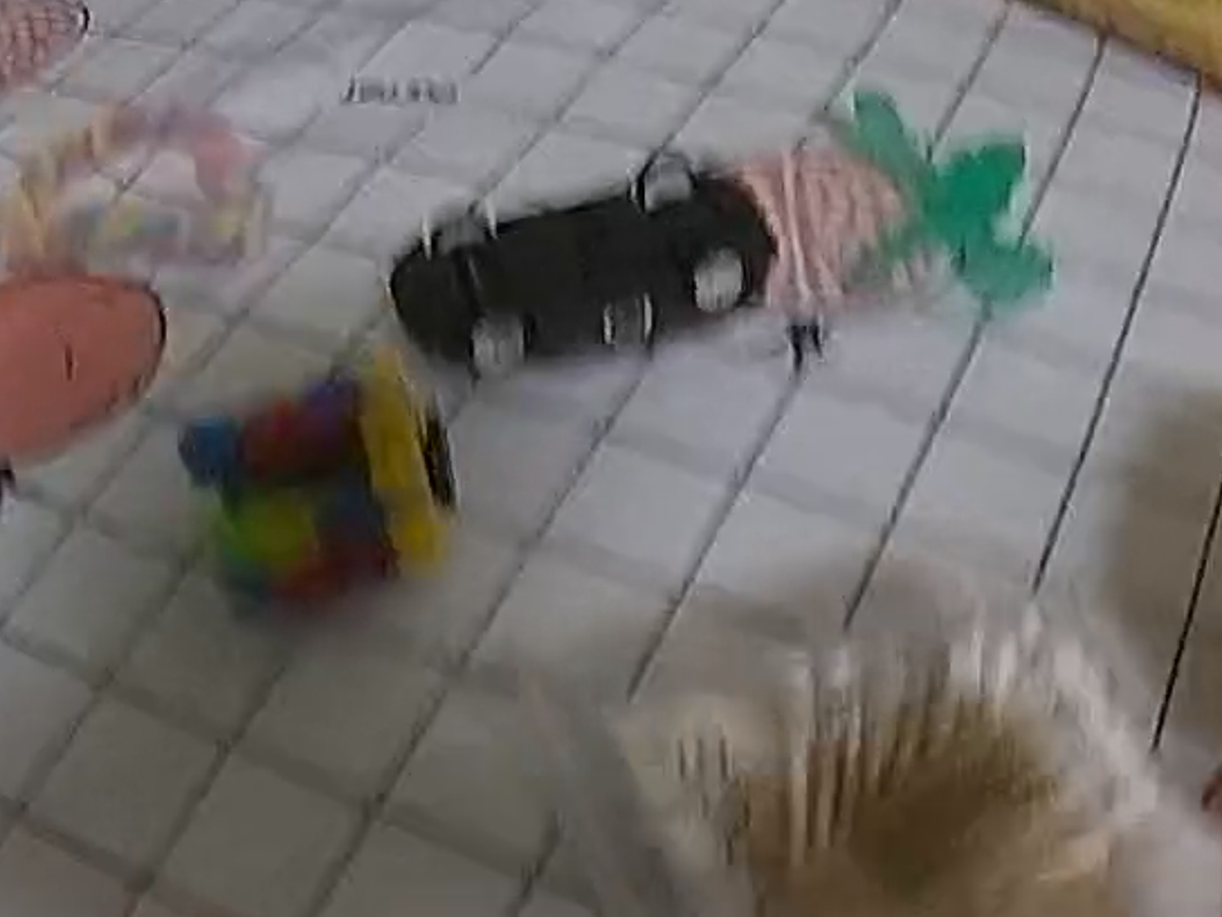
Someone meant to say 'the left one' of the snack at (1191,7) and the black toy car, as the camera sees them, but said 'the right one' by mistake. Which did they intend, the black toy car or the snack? the black toy car
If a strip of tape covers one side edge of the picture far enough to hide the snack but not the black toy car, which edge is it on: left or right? right
